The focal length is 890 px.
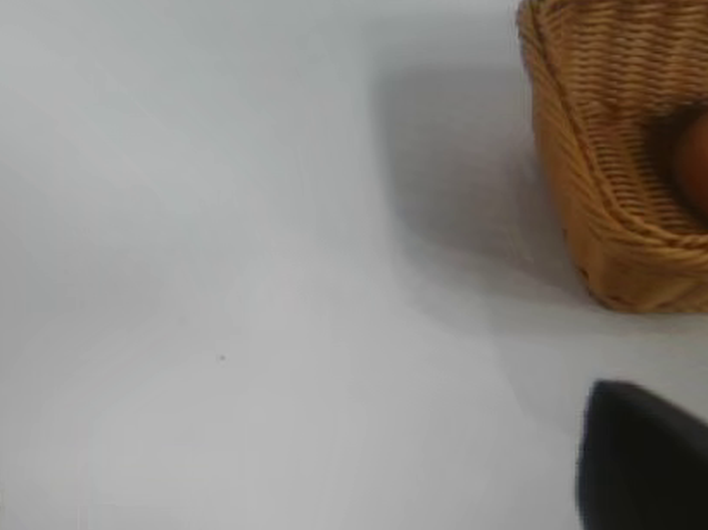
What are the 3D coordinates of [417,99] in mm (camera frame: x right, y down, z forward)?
(39, -103, 556)

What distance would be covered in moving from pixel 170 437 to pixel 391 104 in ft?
0.838

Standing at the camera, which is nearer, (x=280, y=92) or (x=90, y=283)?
(x=90, y=283)

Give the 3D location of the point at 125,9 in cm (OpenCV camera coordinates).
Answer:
(-15.1, -16.9, 58.3)

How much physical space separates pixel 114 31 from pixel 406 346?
0.291 m

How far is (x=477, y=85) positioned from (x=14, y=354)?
324mm

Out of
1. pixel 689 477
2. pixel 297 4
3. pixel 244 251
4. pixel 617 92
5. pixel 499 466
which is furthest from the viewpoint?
pixel 297 4

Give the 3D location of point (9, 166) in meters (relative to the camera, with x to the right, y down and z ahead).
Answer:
(-0.192, -0.055, 0.488)

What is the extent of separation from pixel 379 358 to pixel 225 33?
10.24 inches

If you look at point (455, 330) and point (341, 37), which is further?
point (341, 37)

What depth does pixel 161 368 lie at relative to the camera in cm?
42.0

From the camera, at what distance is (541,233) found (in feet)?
1.629

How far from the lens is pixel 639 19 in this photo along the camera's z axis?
0.506m

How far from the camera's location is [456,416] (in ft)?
1.381

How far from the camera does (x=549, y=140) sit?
1.497 ft

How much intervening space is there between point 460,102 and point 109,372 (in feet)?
0.902

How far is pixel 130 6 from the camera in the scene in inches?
23.07

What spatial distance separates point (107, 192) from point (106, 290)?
6.7cm

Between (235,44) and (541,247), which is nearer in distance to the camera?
(541,247)

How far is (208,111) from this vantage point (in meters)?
0.531

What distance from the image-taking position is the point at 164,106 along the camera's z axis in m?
0.530

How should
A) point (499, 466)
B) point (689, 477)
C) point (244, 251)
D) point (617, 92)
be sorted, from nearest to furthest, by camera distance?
1. point (689, 477)
2. point (499, 466)
3. point (244, 251)
4. point (617, 92)

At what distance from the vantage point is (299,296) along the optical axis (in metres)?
0.454
